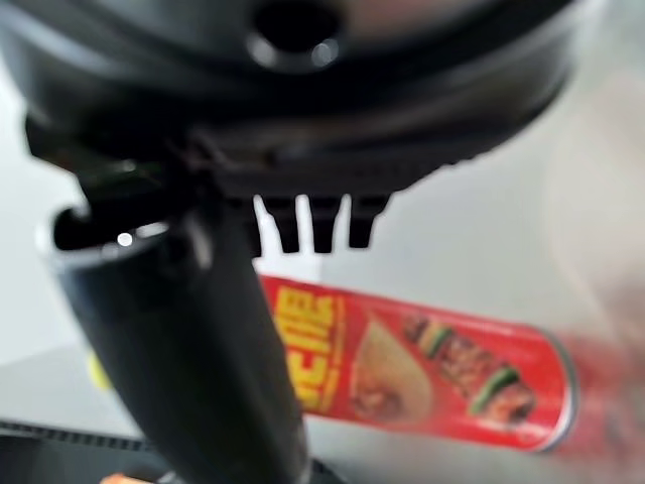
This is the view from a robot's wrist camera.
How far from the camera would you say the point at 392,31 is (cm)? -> roughly 4.6 centimeters
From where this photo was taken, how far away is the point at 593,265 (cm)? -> roughly 13.4 centimeters
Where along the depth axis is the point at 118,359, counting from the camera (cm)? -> roughly 6.4 centimeters
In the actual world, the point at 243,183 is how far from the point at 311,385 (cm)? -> roughly 9.9 centimeters
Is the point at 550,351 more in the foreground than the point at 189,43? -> no
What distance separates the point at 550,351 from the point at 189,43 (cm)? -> roughly 17.9 centimeters
